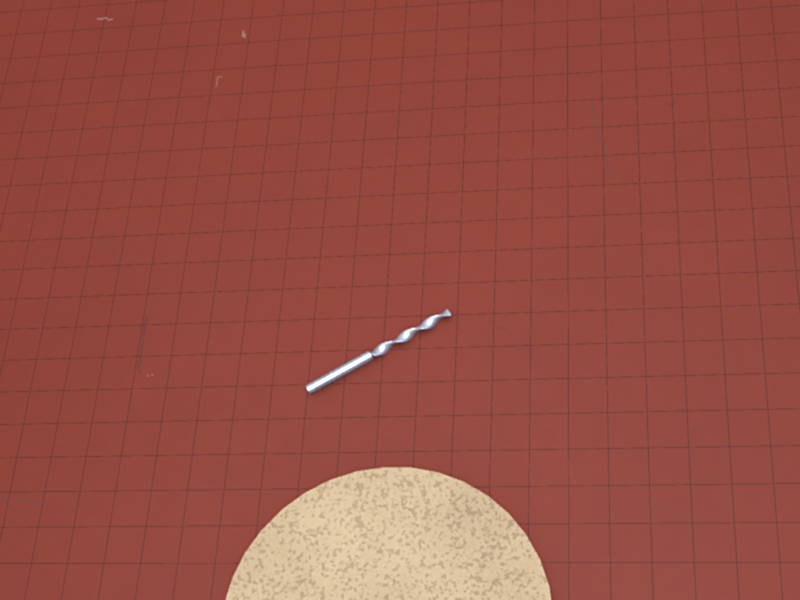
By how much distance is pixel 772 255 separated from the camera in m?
0.448

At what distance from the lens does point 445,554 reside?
1.358 feet

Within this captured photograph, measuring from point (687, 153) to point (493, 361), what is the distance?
0.325 ft

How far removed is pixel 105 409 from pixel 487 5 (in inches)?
7.92

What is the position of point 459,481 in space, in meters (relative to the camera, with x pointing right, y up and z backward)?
(0.018, -0.055, -0.424)

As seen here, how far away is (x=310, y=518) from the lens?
427 mm

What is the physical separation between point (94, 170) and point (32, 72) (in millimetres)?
58

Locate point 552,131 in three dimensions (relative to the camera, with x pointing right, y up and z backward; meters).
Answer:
(0.053, 0.058, -0.486)

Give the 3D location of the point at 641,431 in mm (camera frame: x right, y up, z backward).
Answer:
(73, -40, -427)

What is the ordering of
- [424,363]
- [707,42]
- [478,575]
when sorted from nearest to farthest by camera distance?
1. [478,575]
2. [424,363]
3. [707,42]

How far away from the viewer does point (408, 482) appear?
0.427m

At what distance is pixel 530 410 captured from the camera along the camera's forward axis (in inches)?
17.18

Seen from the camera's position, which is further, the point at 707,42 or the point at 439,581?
the point at 707,42

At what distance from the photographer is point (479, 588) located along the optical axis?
0.407 meters

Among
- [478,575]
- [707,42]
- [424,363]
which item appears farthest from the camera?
[707,42]

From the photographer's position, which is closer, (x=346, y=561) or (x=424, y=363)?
(x=346, y=561)

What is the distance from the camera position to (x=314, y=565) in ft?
1.375

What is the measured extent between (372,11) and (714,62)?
5.02 inches

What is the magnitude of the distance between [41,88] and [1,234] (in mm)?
65

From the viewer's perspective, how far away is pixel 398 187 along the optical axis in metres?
0.485

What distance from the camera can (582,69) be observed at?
0.497 meters

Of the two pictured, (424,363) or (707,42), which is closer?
(424,363)

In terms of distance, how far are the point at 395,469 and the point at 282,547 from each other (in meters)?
0.041
